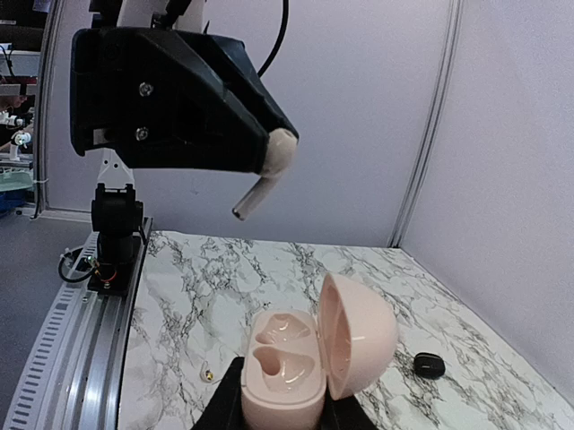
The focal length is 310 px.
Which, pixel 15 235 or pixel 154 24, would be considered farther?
pixel 15 235

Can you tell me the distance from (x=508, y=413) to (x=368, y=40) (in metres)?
0.863

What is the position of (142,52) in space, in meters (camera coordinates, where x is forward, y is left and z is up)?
(0.107, 0.056, 0.066)

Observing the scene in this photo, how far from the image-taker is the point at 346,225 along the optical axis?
0.888 m

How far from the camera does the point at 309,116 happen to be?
73.9 centimetres

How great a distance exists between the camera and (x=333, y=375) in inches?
2.62

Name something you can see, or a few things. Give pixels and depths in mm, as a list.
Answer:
- charging case (287, 377): 71 mm

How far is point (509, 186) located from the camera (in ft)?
1.896

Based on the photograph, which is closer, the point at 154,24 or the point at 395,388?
the point at 154,24

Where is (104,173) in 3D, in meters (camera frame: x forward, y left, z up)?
(0.431, 0.275, 0.062)

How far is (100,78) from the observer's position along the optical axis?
0.114 meters

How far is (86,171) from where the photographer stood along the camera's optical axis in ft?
2.066

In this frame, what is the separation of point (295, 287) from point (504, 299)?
483 millimetres

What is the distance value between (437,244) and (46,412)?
0.908m

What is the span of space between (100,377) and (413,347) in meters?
0.477

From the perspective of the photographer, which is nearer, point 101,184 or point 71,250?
point 101,184

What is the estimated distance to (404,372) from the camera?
1.325 ft

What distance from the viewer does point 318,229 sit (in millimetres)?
865
